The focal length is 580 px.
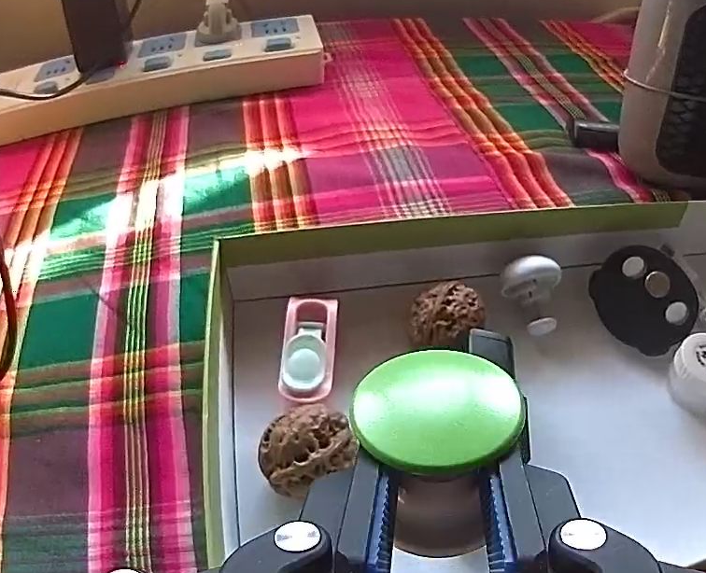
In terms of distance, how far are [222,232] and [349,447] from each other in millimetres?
136

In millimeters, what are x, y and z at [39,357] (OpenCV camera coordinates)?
(-134, 30, 219)

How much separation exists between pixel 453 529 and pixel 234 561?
0.147ft

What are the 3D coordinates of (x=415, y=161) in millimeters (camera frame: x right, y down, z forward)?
(33, -67, 305)

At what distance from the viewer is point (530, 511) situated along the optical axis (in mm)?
82

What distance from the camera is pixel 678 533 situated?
6.31 inches

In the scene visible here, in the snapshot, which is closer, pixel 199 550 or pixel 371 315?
pixel 199 550

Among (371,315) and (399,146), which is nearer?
(371,315)

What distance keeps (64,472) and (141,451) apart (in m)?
0.032

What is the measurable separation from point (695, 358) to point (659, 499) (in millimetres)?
56

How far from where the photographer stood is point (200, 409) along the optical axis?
0.666ft

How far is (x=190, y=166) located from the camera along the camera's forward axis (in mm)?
309

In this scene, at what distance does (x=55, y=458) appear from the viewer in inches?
7.40

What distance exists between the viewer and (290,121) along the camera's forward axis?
0.337 metres

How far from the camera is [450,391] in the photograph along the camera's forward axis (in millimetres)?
109

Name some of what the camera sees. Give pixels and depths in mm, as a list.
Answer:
- green-capped knob (437, 412): 105 mm

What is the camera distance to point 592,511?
170mm
